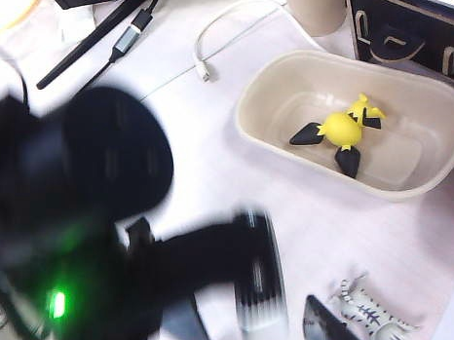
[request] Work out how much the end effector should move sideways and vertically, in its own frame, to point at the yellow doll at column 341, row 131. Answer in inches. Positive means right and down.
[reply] [5.9, 5.0]
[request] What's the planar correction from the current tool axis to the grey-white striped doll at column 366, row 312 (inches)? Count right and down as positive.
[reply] [5.7, 7.8]
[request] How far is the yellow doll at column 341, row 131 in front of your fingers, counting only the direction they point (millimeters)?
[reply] 277
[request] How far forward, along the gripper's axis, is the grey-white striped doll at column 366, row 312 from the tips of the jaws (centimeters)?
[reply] 14.6
